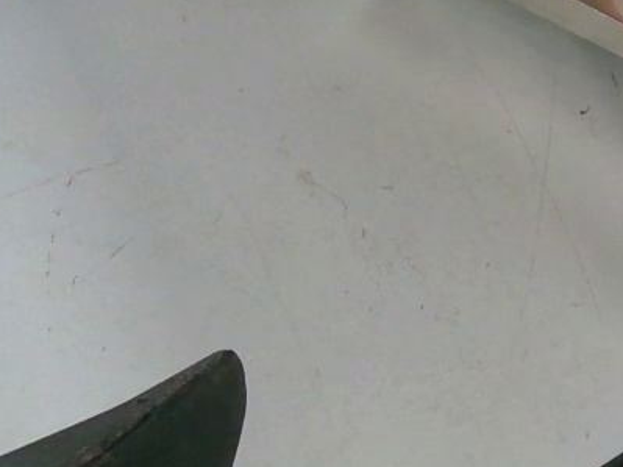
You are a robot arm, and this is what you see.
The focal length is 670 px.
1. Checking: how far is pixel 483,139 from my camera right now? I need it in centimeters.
49.1 centimeters
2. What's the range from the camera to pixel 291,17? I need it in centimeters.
48.1 centimeters
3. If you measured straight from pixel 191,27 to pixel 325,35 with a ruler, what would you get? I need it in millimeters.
88 millimeters
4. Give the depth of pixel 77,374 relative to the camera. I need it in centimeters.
39.4 centimeters
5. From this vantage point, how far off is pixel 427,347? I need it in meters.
0.441 meters
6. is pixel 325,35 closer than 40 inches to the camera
yes
